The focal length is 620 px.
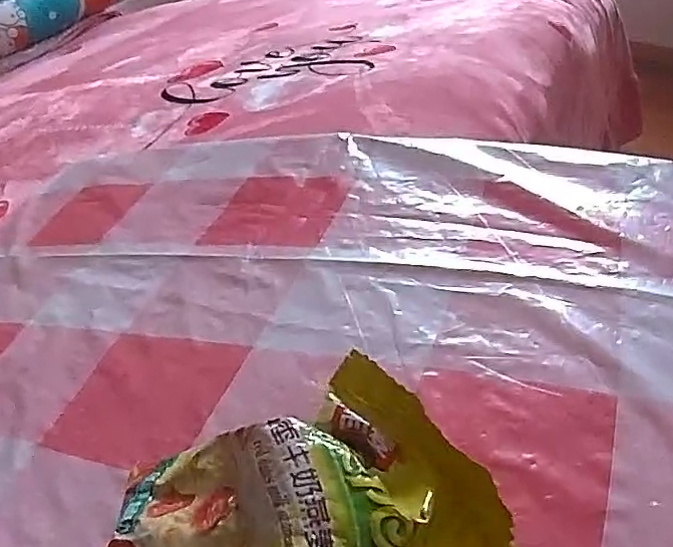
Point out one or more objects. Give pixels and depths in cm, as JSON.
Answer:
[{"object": "pink bed", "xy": [290, 54], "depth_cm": 83.0}]

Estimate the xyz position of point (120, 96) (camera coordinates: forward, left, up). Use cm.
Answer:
(86.5, 31.0, 27.7)

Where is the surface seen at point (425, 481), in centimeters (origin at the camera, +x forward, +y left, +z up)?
(11.2, -1.7, -3.9)

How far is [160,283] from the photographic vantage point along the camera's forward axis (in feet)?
0.79

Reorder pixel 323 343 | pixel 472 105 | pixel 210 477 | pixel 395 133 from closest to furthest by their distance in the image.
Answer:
pixel 210 477, pixel 323 343, pixel 395 133, pixel 472 105

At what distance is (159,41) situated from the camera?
120.0 centimetres

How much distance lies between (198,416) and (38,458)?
2.21 inches

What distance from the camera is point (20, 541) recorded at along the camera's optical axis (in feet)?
0.49

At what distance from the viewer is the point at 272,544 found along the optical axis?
99 millimetres

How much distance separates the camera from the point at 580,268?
0.20 metres

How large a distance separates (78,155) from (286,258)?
57.2 centimetres

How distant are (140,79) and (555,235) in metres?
0.86

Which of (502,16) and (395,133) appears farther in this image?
(502,16)

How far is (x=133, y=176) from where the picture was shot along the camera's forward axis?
1.112 ft

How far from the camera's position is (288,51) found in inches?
33.14

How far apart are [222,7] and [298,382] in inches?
57.05

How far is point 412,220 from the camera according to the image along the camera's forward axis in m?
0.24

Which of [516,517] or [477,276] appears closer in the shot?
[516,517]
